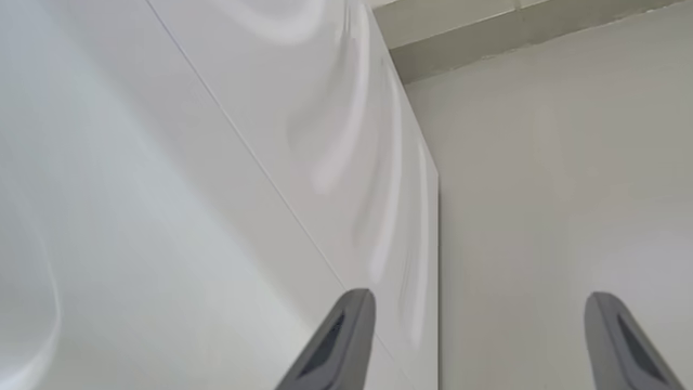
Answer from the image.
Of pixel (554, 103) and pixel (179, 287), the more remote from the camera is pixel (554, 103).
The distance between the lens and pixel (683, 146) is 59 cm.
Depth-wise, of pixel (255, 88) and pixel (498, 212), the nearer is pixel (255, 88).
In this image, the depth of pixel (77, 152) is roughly 25 cm.
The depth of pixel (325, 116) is 41 cm.
